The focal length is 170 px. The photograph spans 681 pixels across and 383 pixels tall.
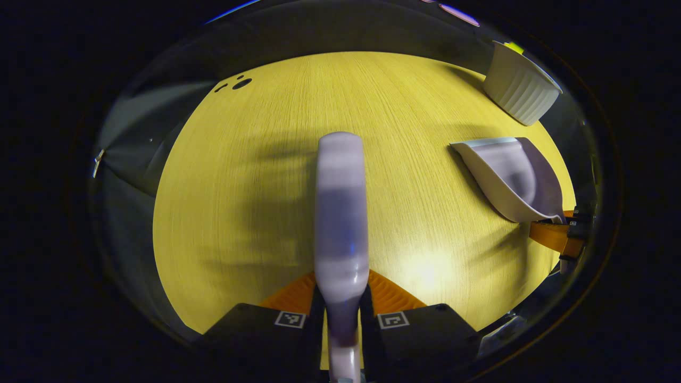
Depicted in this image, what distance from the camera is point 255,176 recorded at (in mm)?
182

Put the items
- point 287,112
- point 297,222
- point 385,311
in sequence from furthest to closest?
1. point 287,112
2. point 297,222
3. point 385,311

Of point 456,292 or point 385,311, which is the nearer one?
point 385,311

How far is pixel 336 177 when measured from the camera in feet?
0.396

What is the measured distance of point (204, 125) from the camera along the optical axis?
232 millimetres

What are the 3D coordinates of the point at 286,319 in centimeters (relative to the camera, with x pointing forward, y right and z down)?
(6.1, -2.8, 7.2)

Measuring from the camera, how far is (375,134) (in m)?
0.191

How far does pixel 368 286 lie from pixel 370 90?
29.2cm

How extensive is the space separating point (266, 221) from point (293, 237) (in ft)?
0.118

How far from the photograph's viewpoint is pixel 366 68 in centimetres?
25.0

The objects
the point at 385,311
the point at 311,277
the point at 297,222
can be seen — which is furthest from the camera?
the point at 297,222

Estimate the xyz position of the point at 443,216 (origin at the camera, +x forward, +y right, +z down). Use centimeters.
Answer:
(16.1, 11.4, 2.6)

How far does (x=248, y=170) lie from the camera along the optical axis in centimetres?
18.6

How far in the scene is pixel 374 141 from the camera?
18.8 centimetres

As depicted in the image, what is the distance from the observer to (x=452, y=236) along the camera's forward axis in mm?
153

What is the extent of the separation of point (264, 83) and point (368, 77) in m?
0.215

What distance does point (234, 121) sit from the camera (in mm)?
221

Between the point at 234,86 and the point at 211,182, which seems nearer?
the point at 211,182

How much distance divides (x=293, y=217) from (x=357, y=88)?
0.244m

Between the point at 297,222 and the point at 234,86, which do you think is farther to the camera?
the point at 234,86

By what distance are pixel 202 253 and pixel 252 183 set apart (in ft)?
0.431

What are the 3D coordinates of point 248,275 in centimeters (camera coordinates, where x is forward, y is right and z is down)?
(15.0, -10.2, 10.1)
